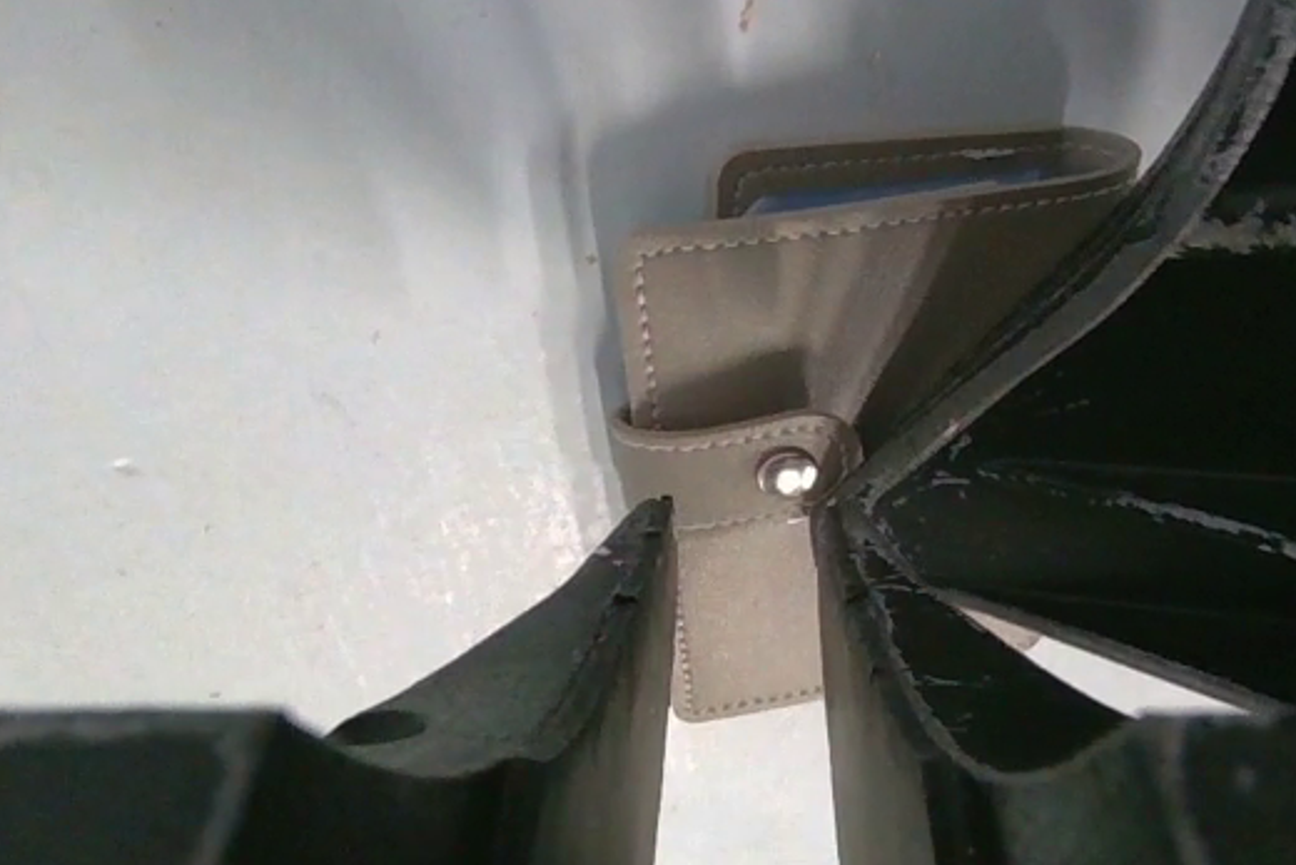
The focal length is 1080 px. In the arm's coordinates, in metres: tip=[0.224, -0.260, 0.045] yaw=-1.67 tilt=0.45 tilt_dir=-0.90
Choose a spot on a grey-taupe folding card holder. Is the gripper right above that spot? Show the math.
Grey-taupe folding card holder: at (803, 305)
Going straight down, the gripper lands at: (692, 429)
Offset right in the image ≈ 0.018 m
Offset up in the image ≈ 0.019 m
Image right, in the arm's axes = (cos(yaw), sin(yaw)) = (cos(-1.67), sin(-1.67)) = (-0.099, -0.995)
Image up, in the arm's axes = (-sin(yaw), cos(yaw)) = (0.995, -0.099)
Move = offset right × image right + offset up × image up = 0.018 × (-0.099, -0.995) + 0.019 × (0.995, -0.099) = (0.017, -0.020) m
Target = tip + move = (0.224, -0.260) + (0.017, -0.020) = (0.241, -0.280) m
Distance to move = √(0.017² + (-0.020)²) = 0.026 m
Lined up (within 0.02 m)? 0.026 ≥ 0.02, so no
